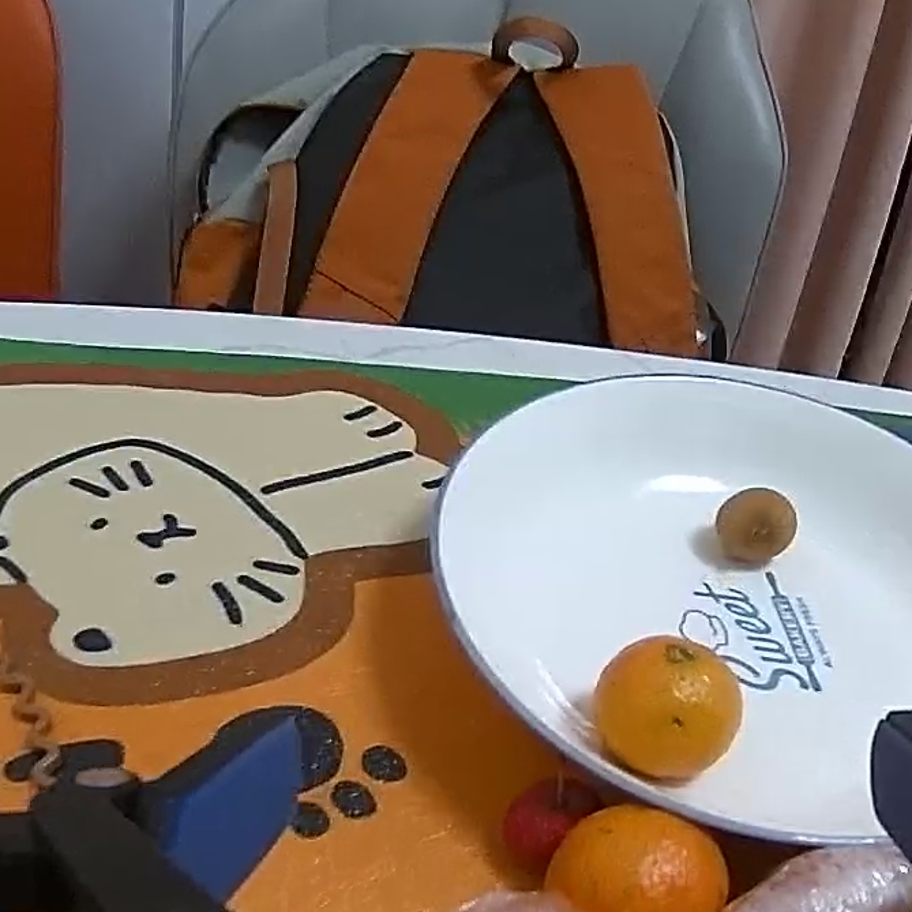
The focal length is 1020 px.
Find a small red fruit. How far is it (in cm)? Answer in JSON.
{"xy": [536, 817], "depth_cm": 24.1}
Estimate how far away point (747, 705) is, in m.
0.299
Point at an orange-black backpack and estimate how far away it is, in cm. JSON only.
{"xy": [485, 190], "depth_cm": 65.7}
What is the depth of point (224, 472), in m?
0.352
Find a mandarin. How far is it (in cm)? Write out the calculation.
Pixel: (670, 690)
Opposite edges: (607, 663), (723, 755)
Span in pixels = sqrt((723 - 607)^2 + (755 - 663)^2) = 148 px
True span ≈ 3.9 cm
Distance = focal length * true span / span in pixels = 1020 * 3.9 / 148 = 26.9 cm
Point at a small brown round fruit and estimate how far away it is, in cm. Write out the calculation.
Pixel: (754, 524)
Opposite edges: (720, 552), (788, 499)
Span in pixels = sqrt((788 - 720)^2 + (552 - 499)^2) = 86 px
True span ≈ 3.0 cm
Distance = focal length * true span / span in pixels = 1020 * 3.0 / 86 = 35.6 cm
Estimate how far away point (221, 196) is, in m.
0.667
